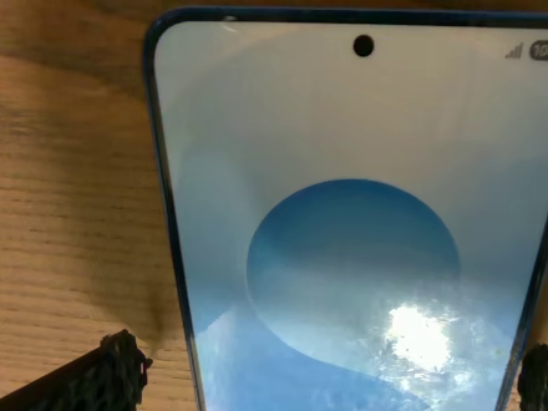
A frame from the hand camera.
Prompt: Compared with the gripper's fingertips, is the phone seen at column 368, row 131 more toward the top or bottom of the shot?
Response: top

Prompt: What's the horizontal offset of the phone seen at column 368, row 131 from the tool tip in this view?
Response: right by 0.7 cm

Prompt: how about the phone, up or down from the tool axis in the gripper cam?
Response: up

